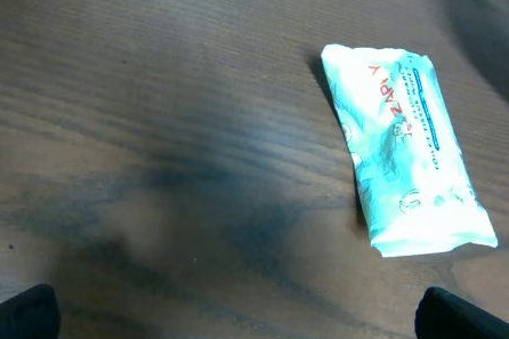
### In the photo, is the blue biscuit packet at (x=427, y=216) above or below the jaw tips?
Above.

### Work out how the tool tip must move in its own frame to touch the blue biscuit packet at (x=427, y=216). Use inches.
3.7in right, 1.0in down, 3.3in forward.

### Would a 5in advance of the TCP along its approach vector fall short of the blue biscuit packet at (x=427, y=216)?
No.

